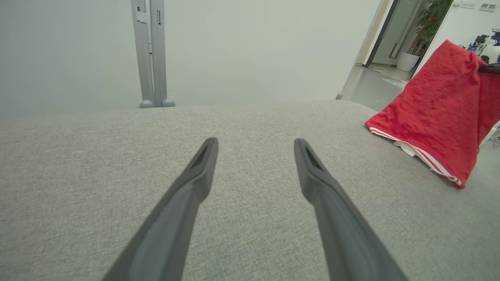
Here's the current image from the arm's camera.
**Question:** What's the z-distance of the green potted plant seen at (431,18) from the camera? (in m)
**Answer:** 3.204

